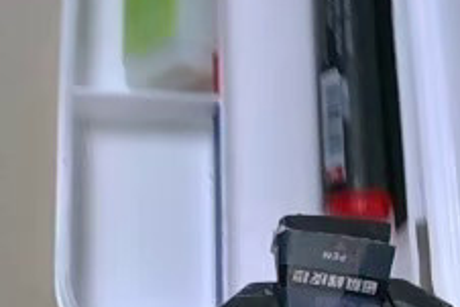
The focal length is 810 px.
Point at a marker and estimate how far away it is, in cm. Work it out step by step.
Pixel: (351, 106)
Opposite edges: (316, 18), (377, 14)
Apparent size = √((377 − 316)² + (18 − 14)²) = 61 px
Actual size ≈ 1.6 cm
Depth = focal length × actual size ÷ apparent size = 810 × 1.6 ÷ 61 = 21.2 cm
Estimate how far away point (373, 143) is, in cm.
20.3
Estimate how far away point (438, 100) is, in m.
0.208
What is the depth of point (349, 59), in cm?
20.8
